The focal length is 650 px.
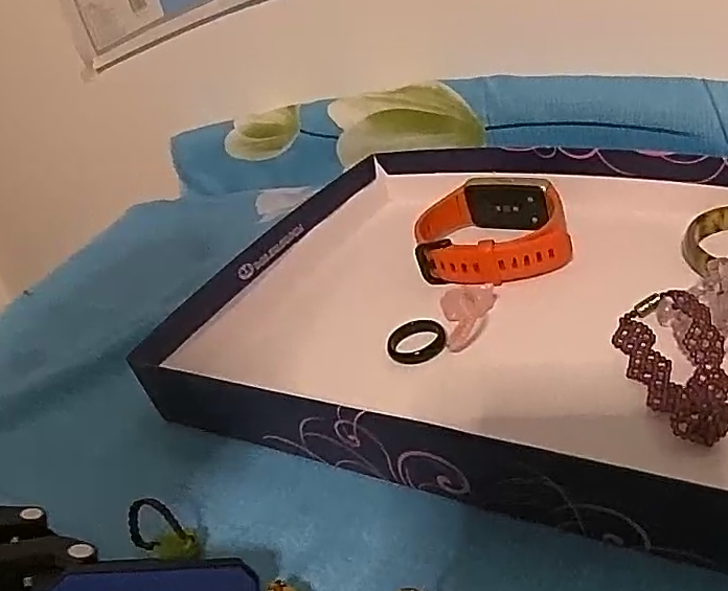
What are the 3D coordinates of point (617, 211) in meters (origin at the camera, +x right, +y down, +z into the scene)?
(0.115, -0.043, 0.283)

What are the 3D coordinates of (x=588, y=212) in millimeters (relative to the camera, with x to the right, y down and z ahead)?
(103, -42, 290)

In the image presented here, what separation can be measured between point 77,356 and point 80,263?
183 millimetres

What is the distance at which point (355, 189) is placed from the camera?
35.3 cm

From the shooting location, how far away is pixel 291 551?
0.582ft

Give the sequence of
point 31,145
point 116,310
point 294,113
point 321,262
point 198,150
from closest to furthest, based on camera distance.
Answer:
1. point 321,262
2. point 116,310
3. point 294,113
4. point 198,150
5. point 31,145

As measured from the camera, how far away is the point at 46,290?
47.2 centimetres

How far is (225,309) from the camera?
28.4 cm

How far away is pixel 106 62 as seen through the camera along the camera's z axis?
62.1 centimetres

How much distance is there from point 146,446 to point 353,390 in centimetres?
9.0

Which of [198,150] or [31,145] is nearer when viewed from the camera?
[198,150]

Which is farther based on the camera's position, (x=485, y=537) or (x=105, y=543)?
(x=105, y=543)

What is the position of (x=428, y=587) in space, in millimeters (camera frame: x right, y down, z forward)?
(16, 75, 152)

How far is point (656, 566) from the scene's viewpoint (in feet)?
0.44

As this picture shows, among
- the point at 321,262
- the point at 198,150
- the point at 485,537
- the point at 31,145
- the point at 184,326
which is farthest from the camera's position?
the point at 31,145

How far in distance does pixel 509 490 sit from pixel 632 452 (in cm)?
4.2

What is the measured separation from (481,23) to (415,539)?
0.33 meters

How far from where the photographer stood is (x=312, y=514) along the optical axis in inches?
7.40

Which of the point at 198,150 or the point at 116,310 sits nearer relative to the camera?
the point at 116,310

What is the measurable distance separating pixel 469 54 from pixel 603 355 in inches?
10.49

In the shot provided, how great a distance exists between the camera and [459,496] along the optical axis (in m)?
0.17

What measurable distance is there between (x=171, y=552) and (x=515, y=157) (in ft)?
0.78

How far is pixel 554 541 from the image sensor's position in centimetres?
15.1
